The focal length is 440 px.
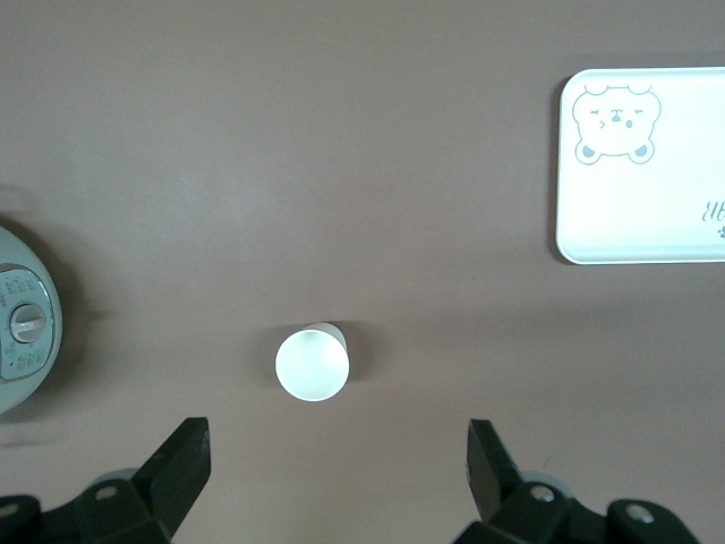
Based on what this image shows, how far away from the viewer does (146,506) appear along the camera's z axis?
4.32 inches

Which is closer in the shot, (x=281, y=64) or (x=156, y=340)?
(x=281, y=64)

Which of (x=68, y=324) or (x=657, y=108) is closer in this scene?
(x=657, y=108)

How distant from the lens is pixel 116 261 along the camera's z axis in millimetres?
529

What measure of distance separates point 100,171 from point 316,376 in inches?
13.92

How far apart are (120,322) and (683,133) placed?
2.331 ft

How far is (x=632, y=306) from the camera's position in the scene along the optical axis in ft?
1.754

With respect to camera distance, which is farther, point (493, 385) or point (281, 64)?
point (493, 385)

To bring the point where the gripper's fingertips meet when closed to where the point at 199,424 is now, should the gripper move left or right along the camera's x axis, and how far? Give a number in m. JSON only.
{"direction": "left", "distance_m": 0.044}

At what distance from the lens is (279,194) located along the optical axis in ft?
1.704

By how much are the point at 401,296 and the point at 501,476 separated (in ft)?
1.381

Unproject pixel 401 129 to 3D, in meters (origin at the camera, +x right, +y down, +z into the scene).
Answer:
(0.041, -0.171, 0.511)

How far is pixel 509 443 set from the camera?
556 millimetres

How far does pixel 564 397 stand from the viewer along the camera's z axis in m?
0.548

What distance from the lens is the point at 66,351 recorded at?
1.779ft

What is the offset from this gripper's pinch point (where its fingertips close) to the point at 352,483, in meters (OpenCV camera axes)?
(-0.007, 0.203, 0.398)

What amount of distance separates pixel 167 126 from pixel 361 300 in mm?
307

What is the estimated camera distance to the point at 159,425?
1.816 ft

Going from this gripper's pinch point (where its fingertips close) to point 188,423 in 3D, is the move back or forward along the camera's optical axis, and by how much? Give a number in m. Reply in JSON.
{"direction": "back", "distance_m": 0.019}

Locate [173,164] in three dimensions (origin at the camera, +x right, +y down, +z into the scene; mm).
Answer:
(-227, -132, 515)

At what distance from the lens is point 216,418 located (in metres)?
0.552

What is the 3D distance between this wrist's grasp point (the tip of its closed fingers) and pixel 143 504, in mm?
74

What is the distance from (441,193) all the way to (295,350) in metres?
0.247

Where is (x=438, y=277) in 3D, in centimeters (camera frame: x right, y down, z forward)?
(8.8, 0.0, 53.1)

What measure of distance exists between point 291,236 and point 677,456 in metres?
0.563
